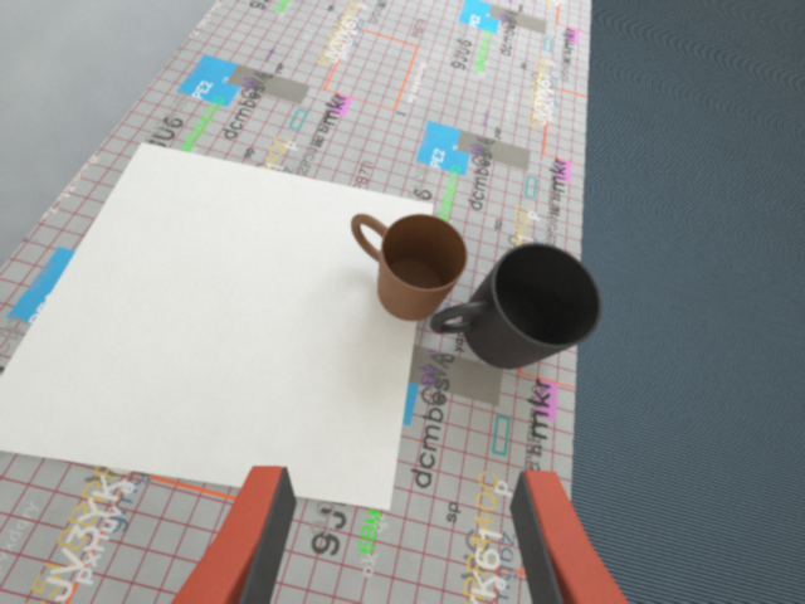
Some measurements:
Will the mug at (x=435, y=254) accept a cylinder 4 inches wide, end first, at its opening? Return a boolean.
false

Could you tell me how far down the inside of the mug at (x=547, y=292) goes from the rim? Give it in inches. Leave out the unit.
3

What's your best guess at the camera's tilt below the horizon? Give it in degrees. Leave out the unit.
67

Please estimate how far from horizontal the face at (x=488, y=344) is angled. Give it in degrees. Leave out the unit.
89

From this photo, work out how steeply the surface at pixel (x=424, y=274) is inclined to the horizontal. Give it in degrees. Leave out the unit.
1

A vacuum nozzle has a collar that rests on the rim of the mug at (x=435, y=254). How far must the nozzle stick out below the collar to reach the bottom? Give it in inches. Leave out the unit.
3

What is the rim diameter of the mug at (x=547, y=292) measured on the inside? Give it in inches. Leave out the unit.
3

